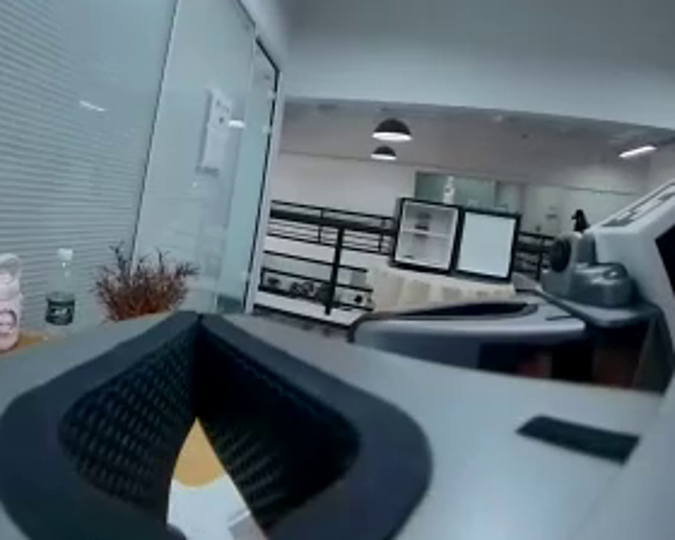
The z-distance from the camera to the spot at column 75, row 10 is 0.6m.
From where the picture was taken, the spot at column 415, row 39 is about 3.2m away.
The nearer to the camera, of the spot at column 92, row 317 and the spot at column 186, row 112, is the spot at column 92, row 317.
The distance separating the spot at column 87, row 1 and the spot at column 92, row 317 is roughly 1.1m.
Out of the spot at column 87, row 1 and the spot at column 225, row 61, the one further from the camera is the spot at column 225, row 61.
